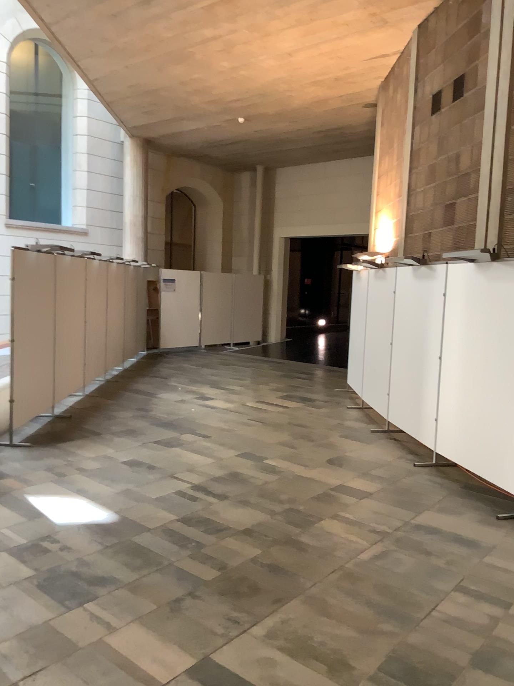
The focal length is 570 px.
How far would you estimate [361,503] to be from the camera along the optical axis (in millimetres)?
4422

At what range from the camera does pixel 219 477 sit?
191 inches

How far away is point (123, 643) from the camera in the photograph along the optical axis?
2.65 meters

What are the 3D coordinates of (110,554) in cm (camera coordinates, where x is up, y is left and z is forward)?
(-132, 88, 347)

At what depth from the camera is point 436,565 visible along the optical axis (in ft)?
11.5

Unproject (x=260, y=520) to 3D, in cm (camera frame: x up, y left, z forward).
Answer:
(-130, -3, 405)

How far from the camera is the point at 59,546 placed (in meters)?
3.54

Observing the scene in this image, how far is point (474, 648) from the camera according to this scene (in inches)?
107

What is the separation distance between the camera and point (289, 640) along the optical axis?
8.95ft

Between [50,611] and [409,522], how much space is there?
246 centimetres

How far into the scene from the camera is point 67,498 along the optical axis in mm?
4277

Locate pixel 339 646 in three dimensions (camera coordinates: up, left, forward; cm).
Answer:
(-146, -40, 270)

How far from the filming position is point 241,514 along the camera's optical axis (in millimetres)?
4125

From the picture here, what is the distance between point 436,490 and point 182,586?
252 cm
